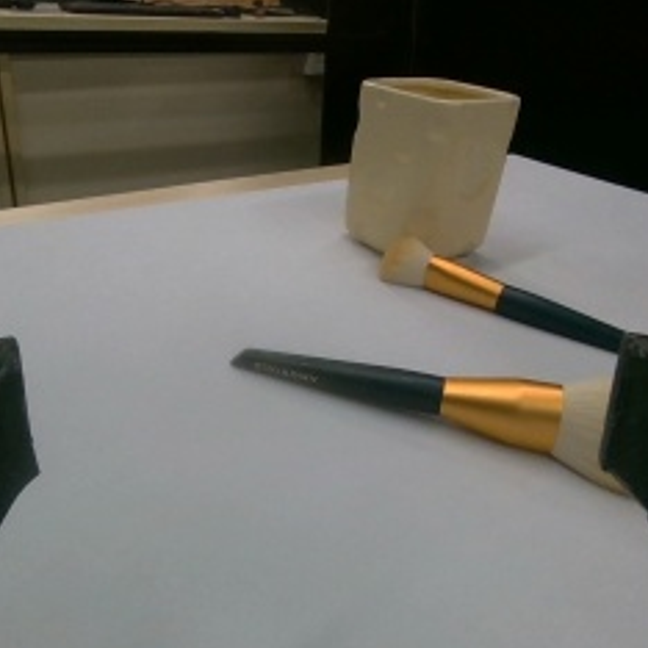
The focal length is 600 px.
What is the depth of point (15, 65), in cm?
138.4
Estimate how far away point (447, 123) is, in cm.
35.3
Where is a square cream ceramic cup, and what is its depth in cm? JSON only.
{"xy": [436, 126], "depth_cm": 35.5}
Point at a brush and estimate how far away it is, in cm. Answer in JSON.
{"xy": [411, 267], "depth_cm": 37.3}
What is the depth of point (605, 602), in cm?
18.9
